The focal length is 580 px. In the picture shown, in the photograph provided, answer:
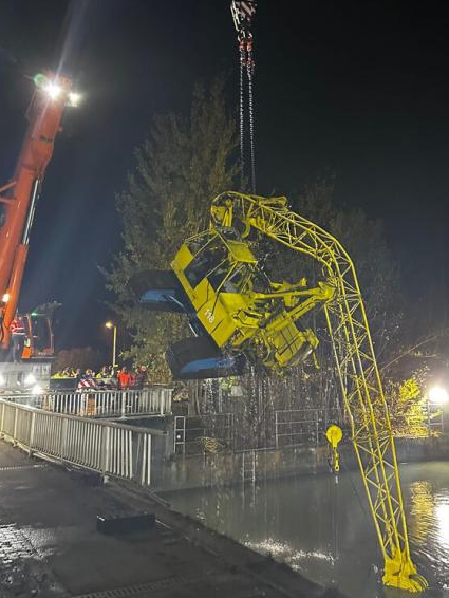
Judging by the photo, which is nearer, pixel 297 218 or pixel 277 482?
pixel 297 218

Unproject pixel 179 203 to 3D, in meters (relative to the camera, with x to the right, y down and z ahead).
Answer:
(-1.58, -3.35, 20.08)

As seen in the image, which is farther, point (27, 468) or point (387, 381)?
point (387, 381)

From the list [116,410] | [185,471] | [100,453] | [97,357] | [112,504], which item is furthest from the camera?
[97,357]

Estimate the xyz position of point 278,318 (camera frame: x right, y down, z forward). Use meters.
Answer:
(0.84, 0.29, 8.94)

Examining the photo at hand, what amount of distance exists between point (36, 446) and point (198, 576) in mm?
8678

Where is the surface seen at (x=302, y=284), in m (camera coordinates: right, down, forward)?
(1.20, -0.22, 8.81)

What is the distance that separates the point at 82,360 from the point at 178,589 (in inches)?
2621

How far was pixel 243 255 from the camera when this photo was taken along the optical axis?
29.1ft

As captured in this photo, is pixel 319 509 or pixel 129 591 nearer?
pixel 129 591

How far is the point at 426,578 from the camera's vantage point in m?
7.61

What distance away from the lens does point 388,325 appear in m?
20.4

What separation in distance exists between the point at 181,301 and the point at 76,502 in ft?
10.7

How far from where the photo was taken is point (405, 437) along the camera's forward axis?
1769 centimetres

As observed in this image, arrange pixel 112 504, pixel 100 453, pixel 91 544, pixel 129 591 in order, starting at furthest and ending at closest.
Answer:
1. pixel 100 453
2. pixel 112 504
3. pixel 91 544
4. pixel 129 591

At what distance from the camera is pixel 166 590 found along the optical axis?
18.0ft

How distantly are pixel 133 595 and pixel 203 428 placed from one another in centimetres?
940

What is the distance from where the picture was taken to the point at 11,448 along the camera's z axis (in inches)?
571

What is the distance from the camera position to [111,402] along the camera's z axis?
1596cm

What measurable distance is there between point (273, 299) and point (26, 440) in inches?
318

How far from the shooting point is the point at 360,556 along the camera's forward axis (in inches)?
335

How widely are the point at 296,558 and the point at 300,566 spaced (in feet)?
1.34

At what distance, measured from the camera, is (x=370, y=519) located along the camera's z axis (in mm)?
10702
